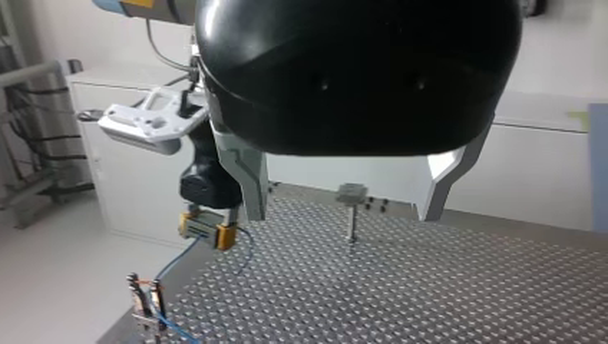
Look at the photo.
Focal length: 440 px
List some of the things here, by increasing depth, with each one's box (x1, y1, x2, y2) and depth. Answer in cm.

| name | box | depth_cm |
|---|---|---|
| metal clamp fixture | [126, 272, 168, 343] | 44.0 |
| white cabinet | [70, 66, 591, 245] | 120.1 |
| metal frame rack | [0, 0, 80, 229] | 199.1 |

